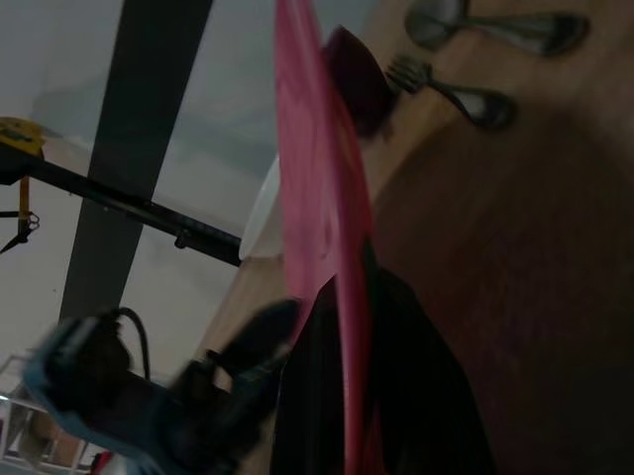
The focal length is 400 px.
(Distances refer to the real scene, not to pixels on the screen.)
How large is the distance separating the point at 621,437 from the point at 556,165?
90 millimetres

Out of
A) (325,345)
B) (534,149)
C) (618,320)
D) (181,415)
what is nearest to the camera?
(325,345)

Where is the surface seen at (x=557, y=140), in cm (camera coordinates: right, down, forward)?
(9.3, -3.5, 15.2)

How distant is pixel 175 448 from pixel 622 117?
250 mm

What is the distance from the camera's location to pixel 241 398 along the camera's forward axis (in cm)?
20.6

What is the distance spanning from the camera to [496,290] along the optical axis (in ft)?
0.490

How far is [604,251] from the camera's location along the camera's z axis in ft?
0.398

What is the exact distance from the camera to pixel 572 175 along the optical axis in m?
0.139

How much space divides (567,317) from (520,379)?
0.025m

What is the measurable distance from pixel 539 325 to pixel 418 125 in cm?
17.0

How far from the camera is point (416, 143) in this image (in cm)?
25.9

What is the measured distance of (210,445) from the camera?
211 millimetres

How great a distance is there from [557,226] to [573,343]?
4.0 cm

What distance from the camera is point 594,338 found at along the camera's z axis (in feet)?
0.382

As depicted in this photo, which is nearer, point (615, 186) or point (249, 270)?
point (615, 186)

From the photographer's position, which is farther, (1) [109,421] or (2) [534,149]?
(1) [109,421]

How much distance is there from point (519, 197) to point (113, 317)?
0.243m

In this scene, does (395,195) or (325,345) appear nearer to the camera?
(325,345)

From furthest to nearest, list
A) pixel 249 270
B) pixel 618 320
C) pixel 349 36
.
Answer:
pixel 249 270 > pixel 349 36 > pixel 618 320

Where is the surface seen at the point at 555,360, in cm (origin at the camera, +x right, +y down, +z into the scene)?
(7.5, 4.1, 12.4)

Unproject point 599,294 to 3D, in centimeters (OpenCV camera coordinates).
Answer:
(8.6, 1.9, 11.9)

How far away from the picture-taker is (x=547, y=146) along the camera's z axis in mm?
155

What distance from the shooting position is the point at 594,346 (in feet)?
0.380
